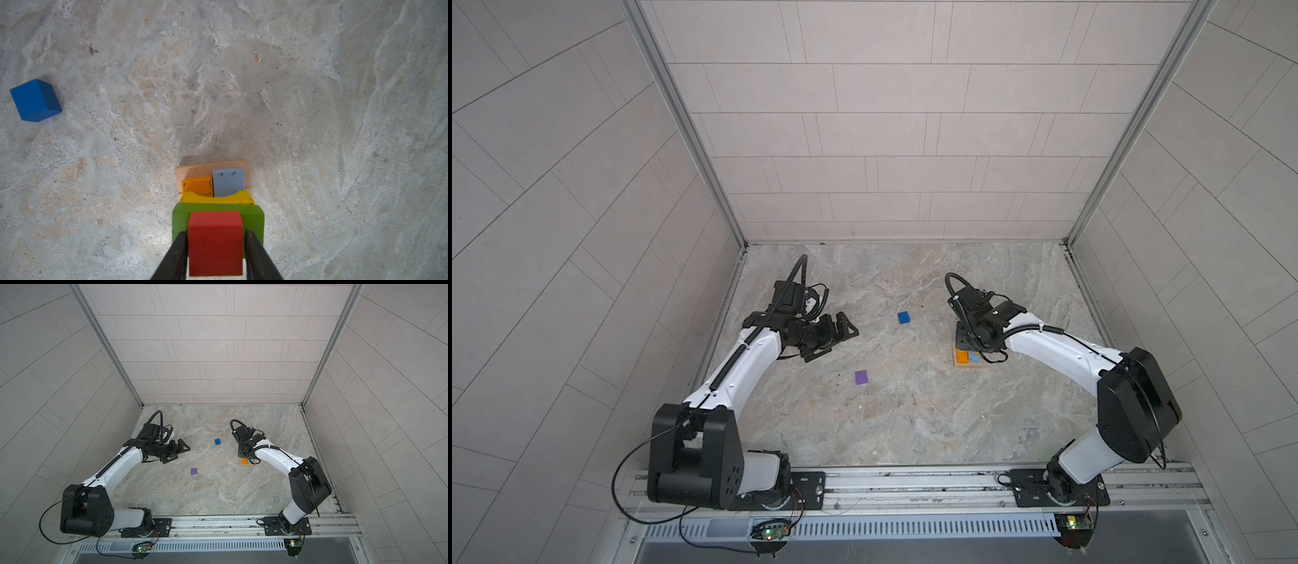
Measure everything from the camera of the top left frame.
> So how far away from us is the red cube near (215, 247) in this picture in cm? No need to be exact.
9 cm
